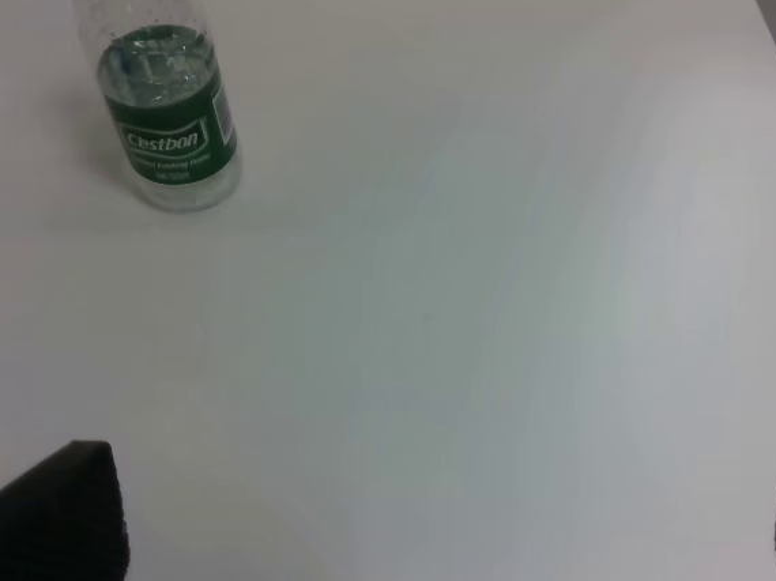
The sideways correction needed to align the end effector with the bottle is five inches to the left.
To aim directly at the bottle, the end effector must shift, in its own camera frame, up.
